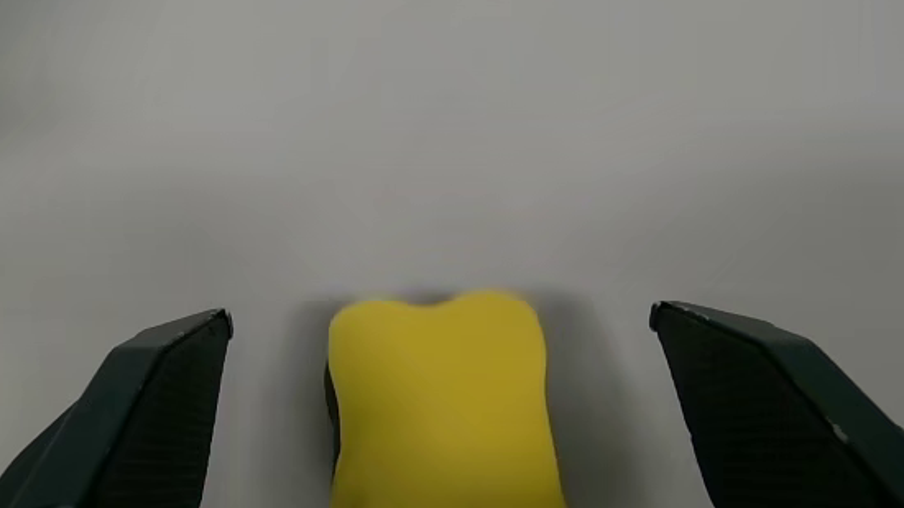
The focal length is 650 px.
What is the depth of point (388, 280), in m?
0.128
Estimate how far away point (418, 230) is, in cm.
13.4
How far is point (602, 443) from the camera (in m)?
0.111
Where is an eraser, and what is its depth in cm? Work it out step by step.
Position in the image: (456, 474)
Edges: (333, 481), (560, 479)
Span in the image = √((560 - 333)² + (481 - 479)²) = 227 px
True span ≈ 3.4 cm
Depth = focal length · true span / span in the image = 650 · 3.4 / 227 = 9.7 cm
